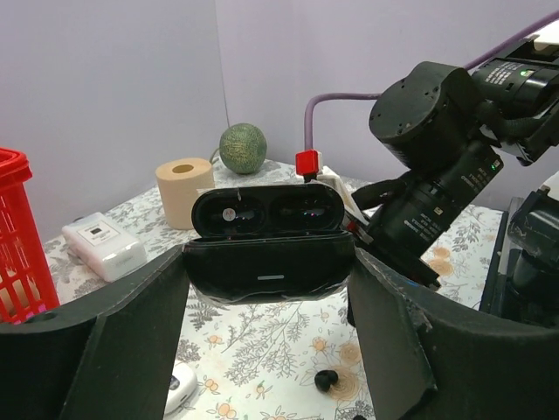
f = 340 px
Depth-wise, which is further back, the surface at 314,203 or the surface at 79,295?
A) the surface at 79,295
B) the surface at 314,203
A)
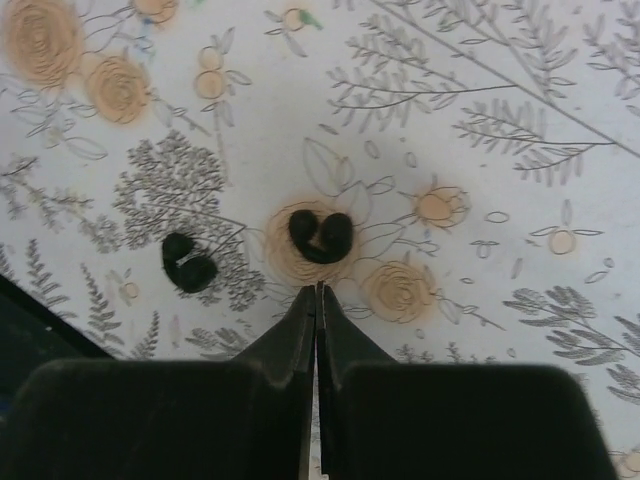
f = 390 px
Depth-wise, which is further back, the surface at 319,148 or the surface at 366,420?
A) the surface at 319,148
B) the surface at 366,420
A)
